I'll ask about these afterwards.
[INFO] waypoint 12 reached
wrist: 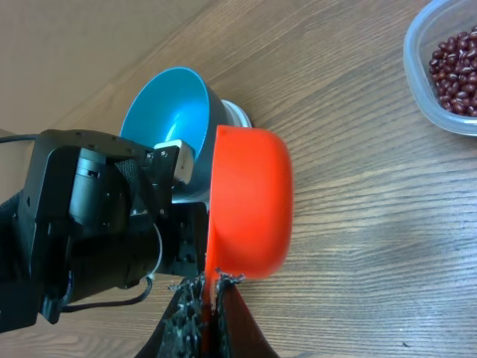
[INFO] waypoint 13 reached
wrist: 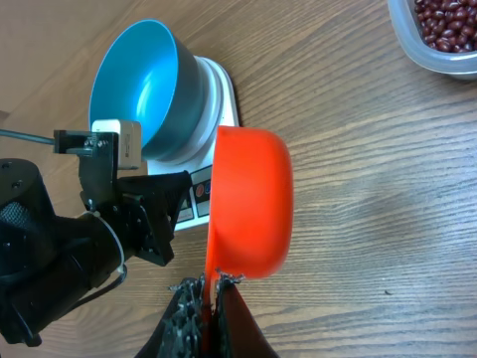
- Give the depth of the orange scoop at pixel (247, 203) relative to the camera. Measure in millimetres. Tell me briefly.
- Somewhere near 98 mm.
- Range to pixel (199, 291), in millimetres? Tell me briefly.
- Looks like 81 mm.
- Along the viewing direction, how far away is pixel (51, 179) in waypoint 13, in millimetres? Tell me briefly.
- About 670 mm.
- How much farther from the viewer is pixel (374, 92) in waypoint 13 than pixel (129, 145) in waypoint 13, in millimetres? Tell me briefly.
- Looks like 41 mm.
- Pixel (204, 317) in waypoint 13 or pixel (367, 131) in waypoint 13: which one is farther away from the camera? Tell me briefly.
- Pixel (367, 131) in waypoint 13 is the farther one.
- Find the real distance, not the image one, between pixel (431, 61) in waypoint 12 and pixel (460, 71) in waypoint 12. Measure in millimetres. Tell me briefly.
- Straight line: 25 mm.
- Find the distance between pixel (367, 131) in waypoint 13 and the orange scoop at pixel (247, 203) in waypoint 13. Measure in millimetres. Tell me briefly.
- Close to 239 mm.
